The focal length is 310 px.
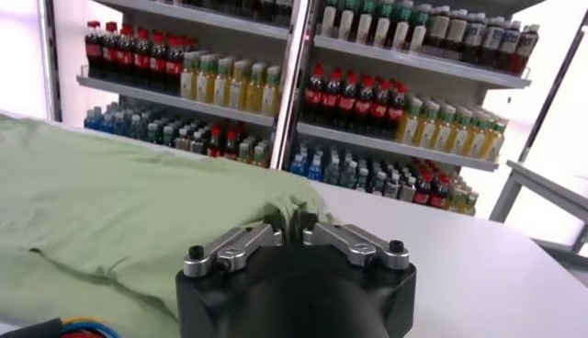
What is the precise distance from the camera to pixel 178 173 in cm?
44.2

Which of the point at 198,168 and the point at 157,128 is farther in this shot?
the point at 157,128

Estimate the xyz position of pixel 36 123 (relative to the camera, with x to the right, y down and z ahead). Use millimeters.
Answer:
(-455, -85, 527)

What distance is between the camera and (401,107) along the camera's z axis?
50.72 inches

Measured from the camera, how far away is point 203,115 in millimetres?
1587

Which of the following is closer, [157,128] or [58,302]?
[58,302]

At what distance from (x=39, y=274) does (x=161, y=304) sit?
108 mm

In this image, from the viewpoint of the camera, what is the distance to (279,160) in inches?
50.28

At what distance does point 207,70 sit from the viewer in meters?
1.31

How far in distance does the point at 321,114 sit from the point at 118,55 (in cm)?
91.5

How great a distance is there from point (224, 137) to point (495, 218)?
1195 mm

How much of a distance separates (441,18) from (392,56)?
23.2cm

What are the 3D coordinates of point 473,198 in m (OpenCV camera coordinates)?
(0.789, 0.118, 1.356)

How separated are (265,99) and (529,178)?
1038mm

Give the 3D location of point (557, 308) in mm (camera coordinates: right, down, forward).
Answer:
(298, 155, 347)

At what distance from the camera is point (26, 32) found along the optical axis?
6.148 feet

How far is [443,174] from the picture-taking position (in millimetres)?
1420

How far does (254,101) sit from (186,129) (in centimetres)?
37.2

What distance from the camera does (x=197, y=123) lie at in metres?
1.54

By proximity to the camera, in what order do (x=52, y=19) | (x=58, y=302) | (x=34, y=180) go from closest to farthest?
(x=58, y=302)
(x=34, y=180)
(x=52, y=19)

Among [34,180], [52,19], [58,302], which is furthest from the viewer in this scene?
[52,19]

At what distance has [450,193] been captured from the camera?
4.520 feet

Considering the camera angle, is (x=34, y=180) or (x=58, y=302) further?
(x=34, y=180)
